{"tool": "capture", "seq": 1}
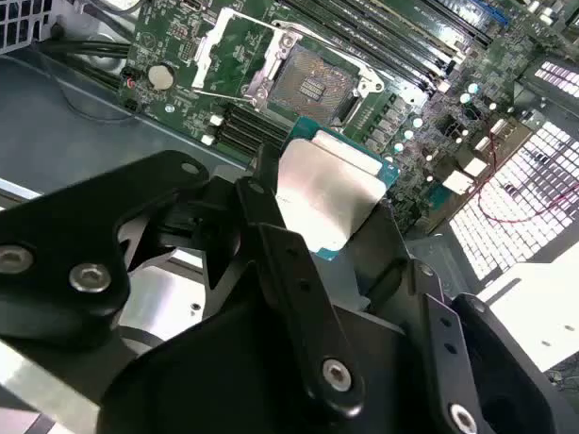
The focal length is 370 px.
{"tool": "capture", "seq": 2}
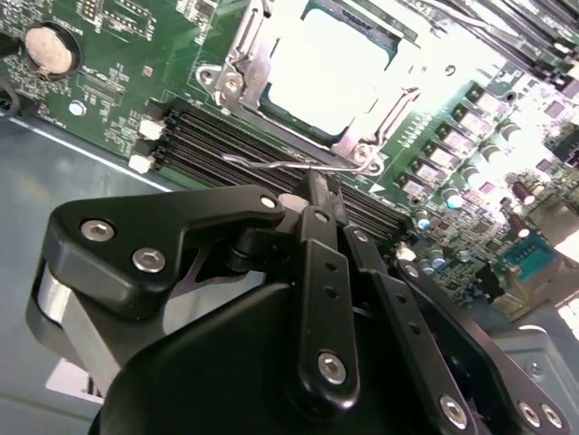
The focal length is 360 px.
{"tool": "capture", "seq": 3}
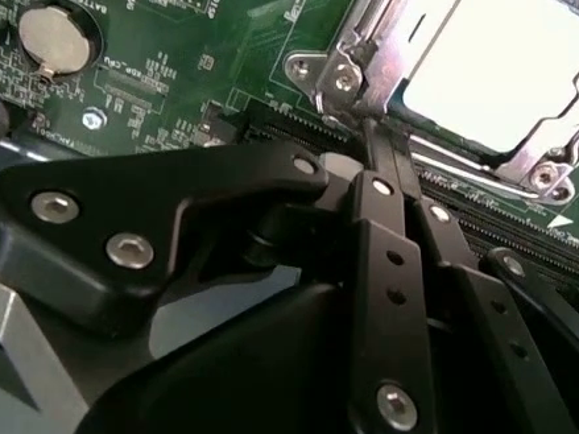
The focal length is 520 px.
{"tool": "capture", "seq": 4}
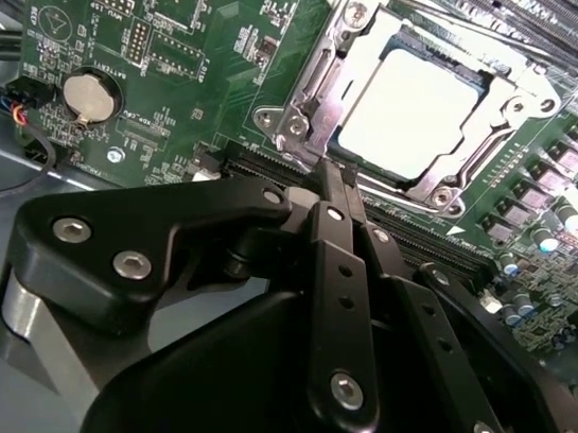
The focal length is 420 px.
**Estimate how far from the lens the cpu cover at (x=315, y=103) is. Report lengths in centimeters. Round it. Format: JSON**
{"estimate_cm": 16}

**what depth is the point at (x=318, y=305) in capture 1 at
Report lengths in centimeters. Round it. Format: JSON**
{"estimate_cm": 8}

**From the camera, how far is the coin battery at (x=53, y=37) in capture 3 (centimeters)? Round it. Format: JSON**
{"estimate_cm": 15}

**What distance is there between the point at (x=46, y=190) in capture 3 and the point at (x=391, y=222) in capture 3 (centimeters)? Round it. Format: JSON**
{"estimate_cm": 6}

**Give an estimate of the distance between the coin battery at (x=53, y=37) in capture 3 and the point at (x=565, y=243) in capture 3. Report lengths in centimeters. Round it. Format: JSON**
{"estimate_cm": 18}

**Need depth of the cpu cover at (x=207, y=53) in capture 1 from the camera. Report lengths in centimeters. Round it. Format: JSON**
{"estimate_cm": 25}

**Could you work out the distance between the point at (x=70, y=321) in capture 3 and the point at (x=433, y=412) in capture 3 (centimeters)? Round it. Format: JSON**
{"estimate_cm": 5}

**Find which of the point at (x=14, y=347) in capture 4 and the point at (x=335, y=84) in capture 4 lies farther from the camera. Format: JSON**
{"estimate": "point at (x=335, y=84) in capture 4"}

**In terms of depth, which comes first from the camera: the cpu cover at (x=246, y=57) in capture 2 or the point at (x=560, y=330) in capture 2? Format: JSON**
{"estimate": "cpu cover at (x=246, y=57) in capture 2"}

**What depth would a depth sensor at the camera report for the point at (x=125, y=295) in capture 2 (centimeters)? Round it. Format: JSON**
{"estimate_cm": 7}

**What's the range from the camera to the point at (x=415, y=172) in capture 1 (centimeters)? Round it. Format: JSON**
{"estimate_cm": 35}

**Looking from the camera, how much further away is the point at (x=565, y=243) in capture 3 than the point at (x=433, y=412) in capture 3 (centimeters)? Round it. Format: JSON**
{"estimate_cm": 11}

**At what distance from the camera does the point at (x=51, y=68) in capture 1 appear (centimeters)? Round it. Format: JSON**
{"estimate_cm": 31}

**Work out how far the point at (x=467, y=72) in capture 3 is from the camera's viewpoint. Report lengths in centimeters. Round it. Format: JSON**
{"estimate_cm": 14}

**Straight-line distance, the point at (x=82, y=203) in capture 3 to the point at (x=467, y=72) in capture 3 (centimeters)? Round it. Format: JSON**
{"estimate_cm": 10}

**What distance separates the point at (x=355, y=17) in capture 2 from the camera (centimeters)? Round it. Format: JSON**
{"estimate_cm": 14}

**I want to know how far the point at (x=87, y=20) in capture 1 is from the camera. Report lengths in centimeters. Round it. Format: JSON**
{"estimate_cm": 30}

